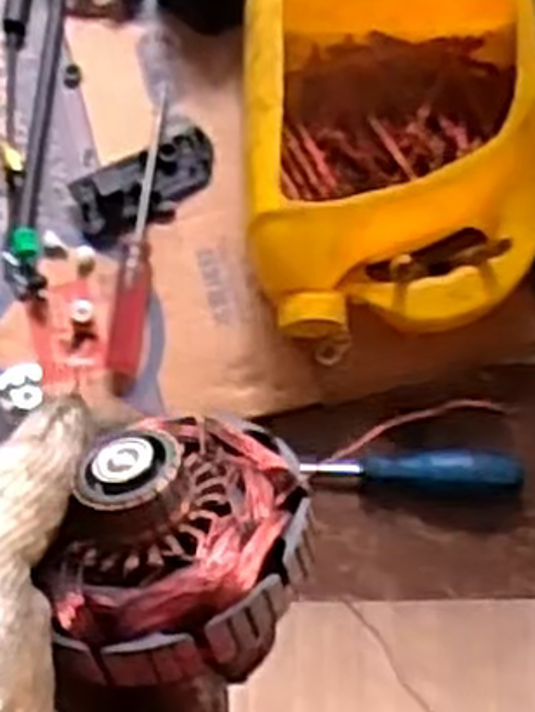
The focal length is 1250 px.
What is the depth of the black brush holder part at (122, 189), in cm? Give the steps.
Edge pixels: (77, 222), (213, 150)
True size ≈ 10.1 cm
Size in pixels = √((213 - 77)² + (222 - 150)²) = 154 px
Depth = focal length · true size / size in pixels = 1250 · 10.1 / 154 = 82.0 cm
